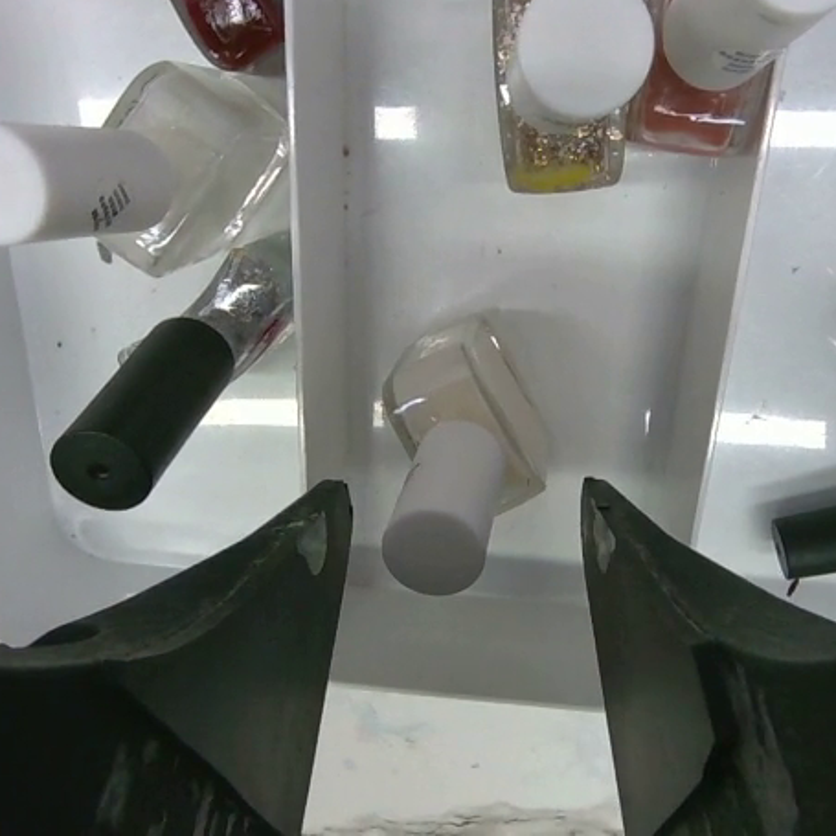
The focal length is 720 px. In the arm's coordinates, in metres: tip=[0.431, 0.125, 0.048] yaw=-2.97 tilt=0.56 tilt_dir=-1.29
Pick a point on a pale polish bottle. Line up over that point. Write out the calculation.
Pale polish bottle: pixel (460, 412)
Spot straight below the gripper: (462, 494)
Error right in the picture ≈ 0.000 m
Error up in the picture ≈ 0.017 m
Picture right, in the arm's axes = (cos(yaw), sin(yaw)) = (cos(-2.97), sin(-2.97)) = (-0.985, -0.171)
Picture up, in the arm's axes = (-sin(yaw), cos(yaw)) = (0.171, -0.985)
Move = error right × picture right + error up × picture up = 0.000 × (-0.985, -0.171) + 0.017 × (0.171, -0.985) = (0.003, -0.017) m
Goal = tip + move = (0.431, 0.125) + (0.003, -0.017) = (0.434, 0.108) m
Length of the move = √(0.003² + (-0.017)²) = 0.017 m
Lined up to begin with (within 0.02 m)? 0.017 < 0.02, so yes
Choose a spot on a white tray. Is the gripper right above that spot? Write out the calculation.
White tray: pixel (700, 377)
Spot straight below the gripper: (462, 494)
Error right in the picture ≈ 0.049 m
Error up in the picture ≈ 0.022 m
Picture right, in the arm's axes = (cos(yaw), sin(yaw)) = (cos(-2.97), sin(-2.97)) = (-0.985, -0.171)
Picture up, in the arm's axes = (-sin(yaw), cos(yaw)) = (0.171, -0.985)
Move = error right × picture right + error up × picture up = 0.049 × (-0.985, -0.171) + 0.022 × (0.171, -0.985) = (-0.045, -0.030) m
Goal = tip + move = (0.431, 0.125) + (-0.045, -0.030) = (0.386, 0.095) m
Length of the move = √((-0.045)² + (-0.030)²) = 0.054 m
Lined up (within 0.02 m)? 0.054 ≥ 0.02, so no
